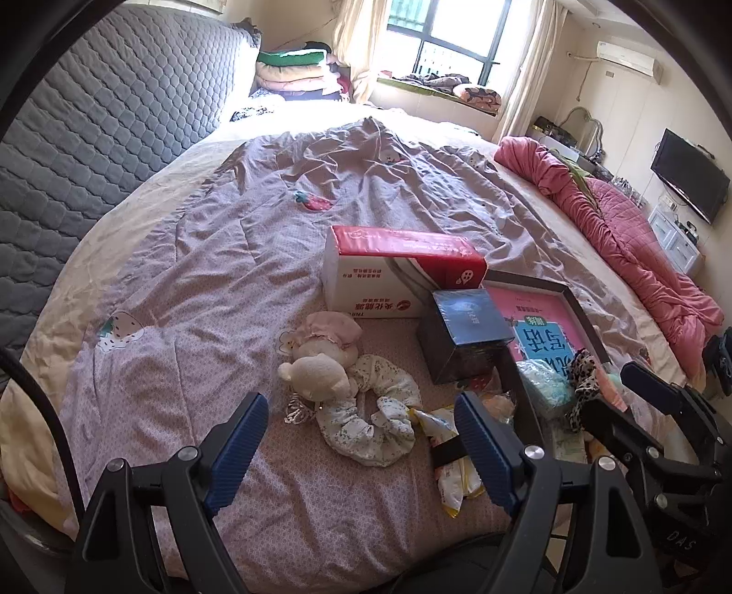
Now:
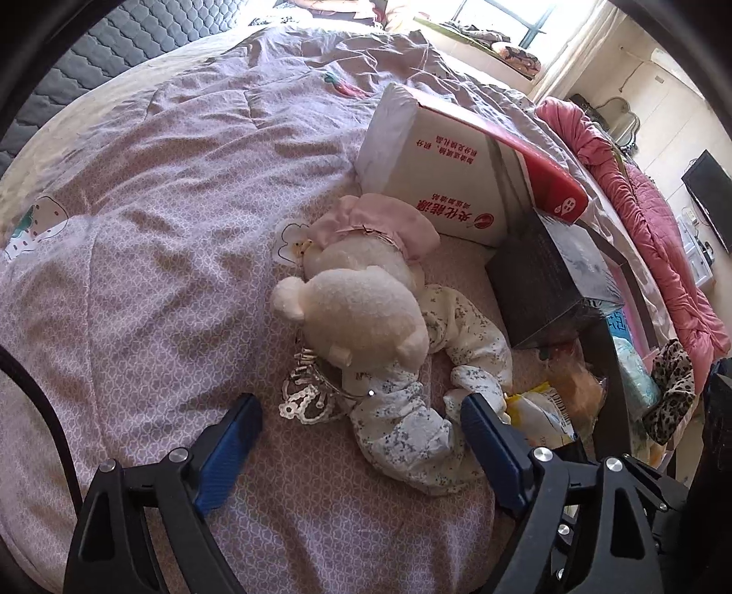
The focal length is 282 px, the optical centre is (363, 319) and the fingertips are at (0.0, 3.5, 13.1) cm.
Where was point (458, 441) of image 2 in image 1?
[378, 435]
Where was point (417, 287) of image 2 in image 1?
[349, 359]
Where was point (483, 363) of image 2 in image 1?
[393, 393]
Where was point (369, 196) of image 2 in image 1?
[321, 313]
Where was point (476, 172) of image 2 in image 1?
[385, 280]
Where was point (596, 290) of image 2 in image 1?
[476, 336]
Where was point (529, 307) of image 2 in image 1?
[435, 355]
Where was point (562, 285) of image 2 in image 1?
[447, 339]
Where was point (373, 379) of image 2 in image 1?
[331, 407]
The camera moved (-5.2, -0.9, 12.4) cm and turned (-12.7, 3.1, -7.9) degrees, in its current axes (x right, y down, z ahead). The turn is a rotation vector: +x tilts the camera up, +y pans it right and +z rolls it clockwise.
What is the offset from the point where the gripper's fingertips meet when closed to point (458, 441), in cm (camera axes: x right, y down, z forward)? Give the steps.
Same point in image 1: (378, 435)
Lens distortion: too large to triangulate
Depth by eye ≈ 11.2 cm
Right of the camera ≈ 4.2 cm
Down from the camera ≈ 5.4 cm
Offset = (right, down, depth) - fingertips = (4.2, 5.4, 11.2) - (0.0, 3.5, 13.1) = (4.2, 1.9, -1.9) cm
Between the fingers? maybe
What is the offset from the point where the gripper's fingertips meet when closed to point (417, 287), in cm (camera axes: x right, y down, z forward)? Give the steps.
Same point in image 1: (349, 359)
Lens distortion: small
Without the rotation = (349, 359) rotated by (12.7, -3.1, 7.9) degrees = (333, 293)
Shift in x = 333 - 417 = -84 px
Pixels from centre = 333 - 363 = -30 px
Depth = (focal length · move right - pixels from centre · move ahead) / shift = (282 · (-5.2) - (-30) · 12.4) / (-84) = (-1466.4 - (-372)) / (-84) = -1094.4 / (-84) = 13.0 cm
Right of the camera = (x - centre x) · depth / focal length = (417 - 363) · 13.0 / 282 = 2.5 cm
Down from the camera = (y - centre y) · depth / focal length = (287 - 319) · 13.0 / 282 = -1.5 cm
Offset = (right, down, depth) - fingertips = (2.5, -1.5, 13.0) - (0.0, 3.5, 13.1) = (2.5, -5.0, -0.1) cm
Between the fingers? no
